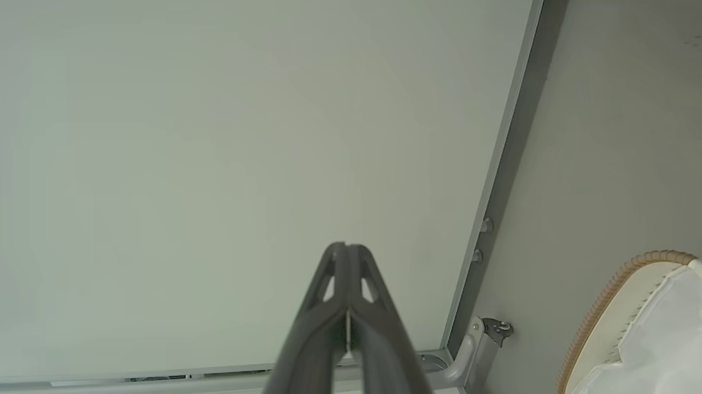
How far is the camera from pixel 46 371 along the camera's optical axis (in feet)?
2.732

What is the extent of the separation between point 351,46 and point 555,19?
1.229ft

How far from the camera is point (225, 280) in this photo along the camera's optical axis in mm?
803

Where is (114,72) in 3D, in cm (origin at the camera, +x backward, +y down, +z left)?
(-59.6, -20.4, 38.6)

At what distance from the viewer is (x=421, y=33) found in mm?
641

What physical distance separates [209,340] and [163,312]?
0.440 feet

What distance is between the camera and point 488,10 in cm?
63.7

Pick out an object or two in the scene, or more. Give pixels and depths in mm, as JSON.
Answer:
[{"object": "basket", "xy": [605, 292], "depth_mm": 402}]

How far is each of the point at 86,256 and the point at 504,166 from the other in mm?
914

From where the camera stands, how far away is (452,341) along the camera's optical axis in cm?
101.8

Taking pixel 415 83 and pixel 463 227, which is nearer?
pixel 415 83

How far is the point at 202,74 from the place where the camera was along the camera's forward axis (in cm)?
62.2

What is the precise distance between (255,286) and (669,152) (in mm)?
759

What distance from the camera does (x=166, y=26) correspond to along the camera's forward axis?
584 mm

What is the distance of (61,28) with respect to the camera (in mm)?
556

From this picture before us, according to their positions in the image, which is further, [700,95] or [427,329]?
[427,329]

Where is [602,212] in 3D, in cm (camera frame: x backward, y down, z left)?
(-58.9, 2.5, -39.4)

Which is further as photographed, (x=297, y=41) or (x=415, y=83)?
(x=415, y=83)
